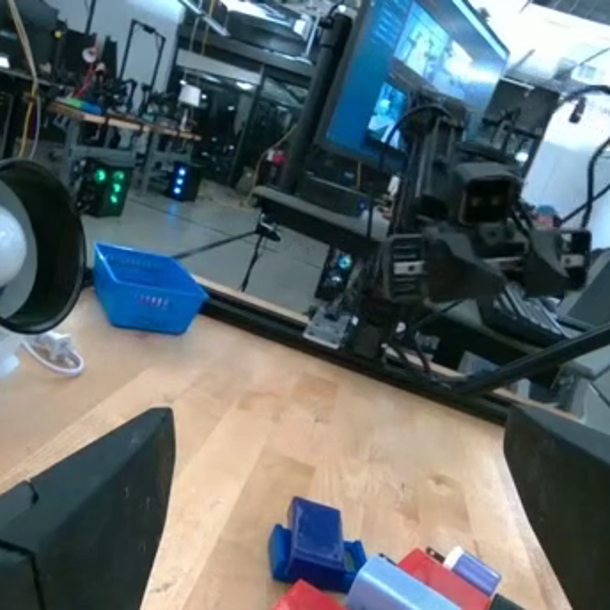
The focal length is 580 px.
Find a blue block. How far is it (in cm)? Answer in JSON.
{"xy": [312, 557], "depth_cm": 33.5}
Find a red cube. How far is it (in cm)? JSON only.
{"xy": [318, 609], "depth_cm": 29.9}
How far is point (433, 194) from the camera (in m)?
0.603
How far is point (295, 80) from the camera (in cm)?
454.6
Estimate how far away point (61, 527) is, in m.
0.065
